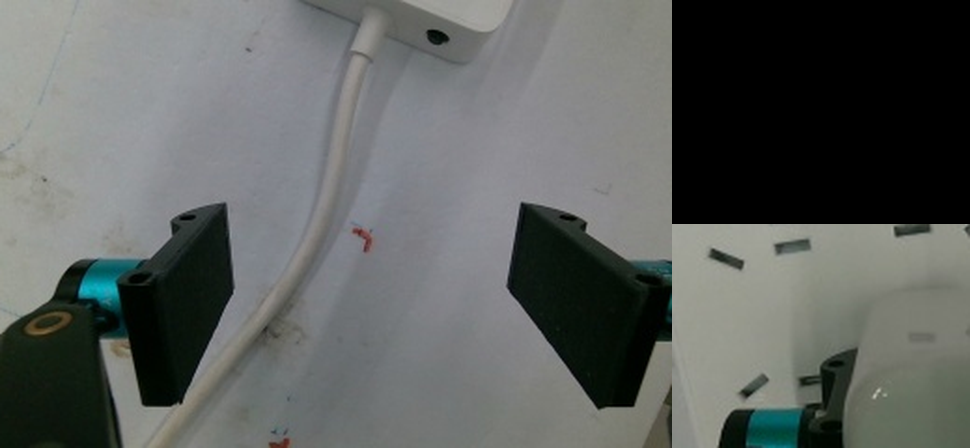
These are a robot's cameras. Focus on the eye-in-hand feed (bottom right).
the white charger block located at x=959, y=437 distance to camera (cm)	5.9
